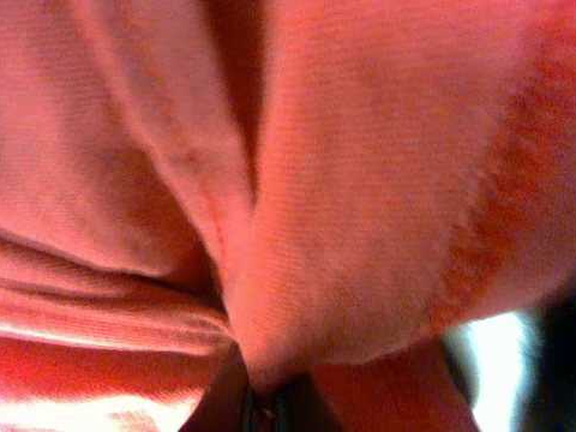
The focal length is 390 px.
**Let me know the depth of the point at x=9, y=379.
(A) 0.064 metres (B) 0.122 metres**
(B) 0.122 metres

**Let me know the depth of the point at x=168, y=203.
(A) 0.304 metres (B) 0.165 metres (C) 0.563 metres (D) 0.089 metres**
(D) 0.089 metres

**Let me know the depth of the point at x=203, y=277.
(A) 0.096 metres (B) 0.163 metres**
(A) 0.096 metres

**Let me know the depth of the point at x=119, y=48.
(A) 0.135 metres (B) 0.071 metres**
(B) 0.071 metres

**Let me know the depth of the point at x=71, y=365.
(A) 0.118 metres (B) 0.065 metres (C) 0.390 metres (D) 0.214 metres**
(A) 0.118 metres

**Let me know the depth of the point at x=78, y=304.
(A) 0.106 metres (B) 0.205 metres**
(A) 0.106 metres

